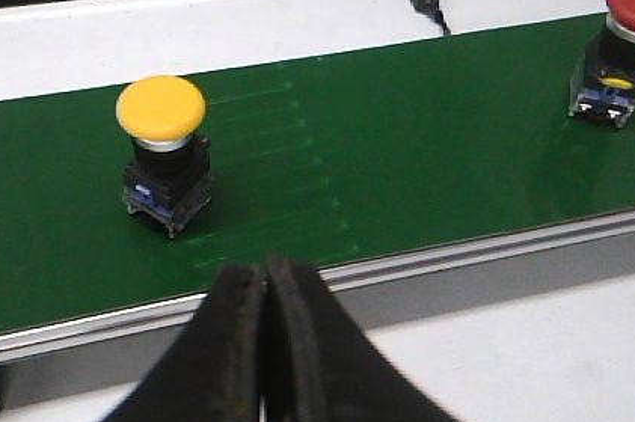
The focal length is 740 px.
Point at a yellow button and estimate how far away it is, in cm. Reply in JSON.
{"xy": [160, 109], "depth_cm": 31.4}
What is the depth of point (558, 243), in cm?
38.8
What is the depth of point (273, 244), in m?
0.362
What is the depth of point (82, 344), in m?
0.346
